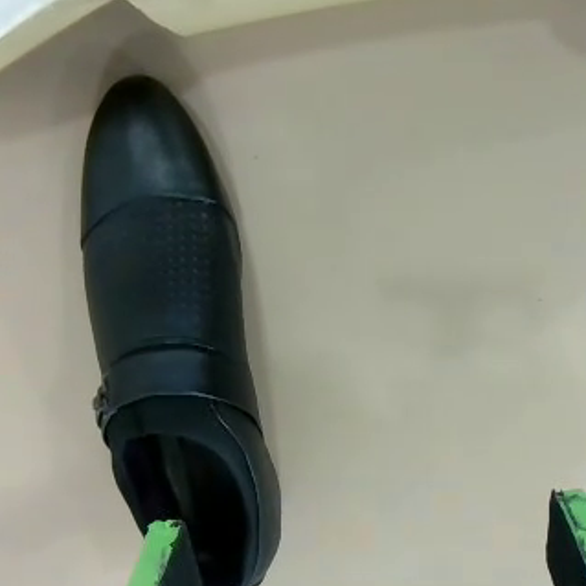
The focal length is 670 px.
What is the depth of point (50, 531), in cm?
40.0
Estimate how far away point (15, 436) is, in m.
0.38
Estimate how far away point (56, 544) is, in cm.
40.2
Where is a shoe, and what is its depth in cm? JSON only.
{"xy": [175, 344], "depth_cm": 28.9}
